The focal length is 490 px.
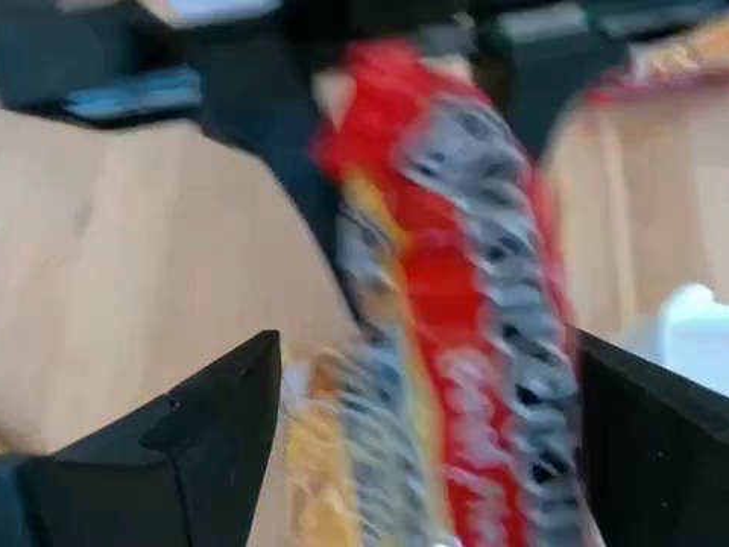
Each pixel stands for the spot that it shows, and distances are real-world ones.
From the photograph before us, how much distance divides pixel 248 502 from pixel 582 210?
277 mm

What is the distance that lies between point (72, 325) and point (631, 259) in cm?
32.1

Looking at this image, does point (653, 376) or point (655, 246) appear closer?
point (653, 376)

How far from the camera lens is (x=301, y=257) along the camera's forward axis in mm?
285

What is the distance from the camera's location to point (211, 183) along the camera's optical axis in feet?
0.970

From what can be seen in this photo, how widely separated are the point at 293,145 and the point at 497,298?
2.11 inches

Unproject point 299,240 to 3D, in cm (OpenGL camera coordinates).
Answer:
(-3.7, 1.9, -28.8)

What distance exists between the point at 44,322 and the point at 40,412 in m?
0.048

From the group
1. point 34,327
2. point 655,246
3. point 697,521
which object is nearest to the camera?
point 697,521

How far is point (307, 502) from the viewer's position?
0.220 metres

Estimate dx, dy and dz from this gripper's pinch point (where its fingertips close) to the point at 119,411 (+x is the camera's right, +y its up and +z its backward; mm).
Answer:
(-136, -53, -146)

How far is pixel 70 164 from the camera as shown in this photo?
11.60 inches

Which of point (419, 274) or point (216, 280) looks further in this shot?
point (216, 280)

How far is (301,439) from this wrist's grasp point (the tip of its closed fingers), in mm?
138

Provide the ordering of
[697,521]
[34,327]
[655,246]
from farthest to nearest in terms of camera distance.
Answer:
1. [655,246]
2. [34,327]
3. [697,521]

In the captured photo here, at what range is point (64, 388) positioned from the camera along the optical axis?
0.257 metres

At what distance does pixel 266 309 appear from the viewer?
0.275 m

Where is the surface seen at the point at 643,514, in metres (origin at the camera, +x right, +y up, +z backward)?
(0.041, -0.035, -0.073)

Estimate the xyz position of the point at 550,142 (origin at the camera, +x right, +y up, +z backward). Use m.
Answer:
(0.043, 0.030, -0.115)

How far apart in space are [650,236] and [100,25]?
12.00 inches

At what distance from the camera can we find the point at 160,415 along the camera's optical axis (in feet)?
0.225

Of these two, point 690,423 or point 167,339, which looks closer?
point 690,423

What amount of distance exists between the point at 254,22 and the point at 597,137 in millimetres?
281

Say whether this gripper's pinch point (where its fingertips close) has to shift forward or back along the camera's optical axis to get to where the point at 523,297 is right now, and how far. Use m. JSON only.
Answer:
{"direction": "back", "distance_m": 0.032}

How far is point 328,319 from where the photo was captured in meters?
0.275

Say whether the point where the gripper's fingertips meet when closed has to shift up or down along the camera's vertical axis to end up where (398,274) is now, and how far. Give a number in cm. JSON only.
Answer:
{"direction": "up", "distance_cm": 1.8}

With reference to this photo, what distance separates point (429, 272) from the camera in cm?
8.0
